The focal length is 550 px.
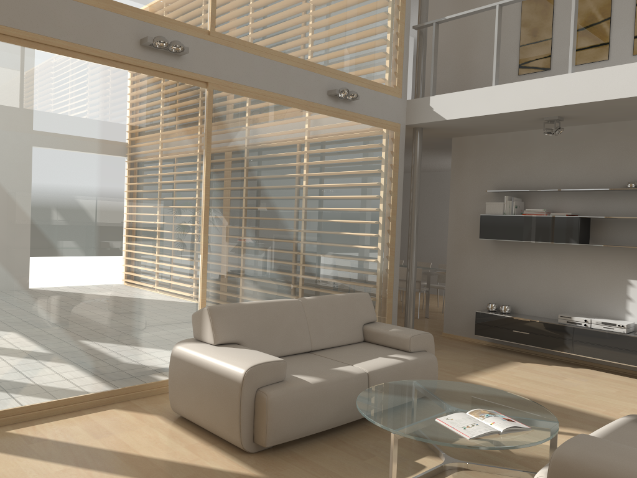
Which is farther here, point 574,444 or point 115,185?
point 115,185

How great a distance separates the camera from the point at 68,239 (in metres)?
4.05

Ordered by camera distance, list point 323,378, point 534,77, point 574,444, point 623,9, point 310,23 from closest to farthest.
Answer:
point 574,444 → point 323,378 → point 310,23 → point 623,9 → point 534,77

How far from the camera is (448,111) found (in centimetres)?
625

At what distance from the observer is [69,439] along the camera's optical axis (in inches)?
142

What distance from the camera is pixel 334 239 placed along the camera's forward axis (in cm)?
594

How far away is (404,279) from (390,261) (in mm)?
2461

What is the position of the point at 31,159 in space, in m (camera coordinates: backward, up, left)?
(-3.85, 0.56, 2.00)

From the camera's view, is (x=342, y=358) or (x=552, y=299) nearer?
(x=342, y=358)

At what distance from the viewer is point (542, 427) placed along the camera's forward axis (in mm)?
3114

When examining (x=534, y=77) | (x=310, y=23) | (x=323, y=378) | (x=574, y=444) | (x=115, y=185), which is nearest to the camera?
(x=574, y=444)

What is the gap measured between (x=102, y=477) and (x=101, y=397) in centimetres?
127

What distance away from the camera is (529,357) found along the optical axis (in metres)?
6.46

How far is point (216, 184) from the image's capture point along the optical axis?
4875 mm

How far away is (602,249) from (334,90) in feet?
11.2

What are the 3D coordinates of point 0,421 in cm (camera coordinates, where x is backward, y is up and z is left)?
(-377, -124, 217)

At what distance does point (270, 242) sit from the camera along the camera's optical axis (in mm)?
5324

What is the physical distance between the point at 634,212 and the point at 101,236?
5284 mm

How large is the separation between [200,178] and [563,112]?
147 inches

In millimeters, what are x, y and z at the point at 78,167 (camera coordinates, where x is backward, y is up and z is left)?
(-4068, 530, 1773)

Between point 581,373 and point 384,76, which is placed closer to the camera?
point 581,373

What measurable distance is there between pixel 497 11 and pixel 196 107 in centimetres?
343

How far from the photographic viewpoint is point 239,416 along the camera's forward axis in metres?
3.40
